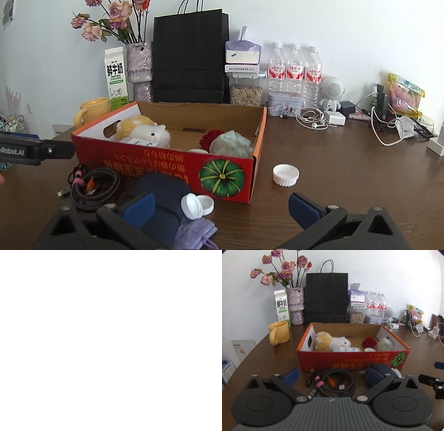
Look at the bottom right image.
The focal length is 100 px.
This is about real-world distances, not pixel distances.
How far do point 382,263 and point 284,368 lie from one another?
90.1 cm

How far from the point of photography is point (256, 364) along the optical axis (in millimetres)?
286

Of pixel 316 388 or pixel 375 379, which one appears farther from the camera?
pixel 316 388

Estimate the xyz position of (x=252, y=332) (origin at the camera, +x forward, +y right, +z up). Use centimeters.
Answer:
(74.5, -73.8, 9.5)

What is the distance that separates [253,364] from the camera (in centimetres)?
28.7

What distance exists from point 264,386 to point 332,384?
0.182m

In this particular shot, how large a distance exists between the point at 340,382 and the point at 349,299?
499mm

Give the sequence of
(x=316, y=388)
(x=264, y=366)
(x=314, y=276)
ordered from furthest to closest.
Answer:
(x=314, y=276), (x=264, y=366), (x=316, y=388)

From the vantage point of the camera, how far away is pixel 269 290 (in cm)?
60.4

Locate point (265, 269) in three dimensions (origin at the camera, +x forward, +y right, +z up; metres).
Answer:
(0.512, -0.510, 0.557)

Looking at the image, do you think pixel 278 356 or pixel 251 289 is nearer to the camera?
pixel 278 356

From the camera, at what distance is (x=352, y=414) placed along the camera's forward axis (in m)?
0.045

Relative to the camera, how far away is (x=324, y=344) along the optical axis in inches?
13.09

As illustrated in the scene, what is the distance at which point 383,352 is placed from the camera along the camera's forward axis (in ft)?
0.820

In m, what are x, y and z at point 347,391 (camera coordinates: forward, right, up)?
(0.214, 0.034, -0.107)

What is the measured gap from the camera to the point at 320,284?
0.538 meters

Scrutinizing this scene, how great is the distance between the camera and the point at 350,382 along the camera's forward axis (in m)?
0.249

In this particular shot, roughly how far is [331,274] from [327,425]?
64.8 centimetres

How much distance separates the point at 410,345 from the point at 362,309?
1.172 ft

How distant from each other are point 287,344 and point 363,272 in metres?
0.675

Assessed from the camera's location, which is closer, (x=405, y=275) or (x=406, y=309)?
(x=405, y=275)

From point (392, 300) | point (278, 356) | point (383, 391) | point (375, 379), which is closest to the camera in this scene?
point (383, 391)

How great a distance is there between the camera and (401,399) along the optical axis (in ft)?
0.161
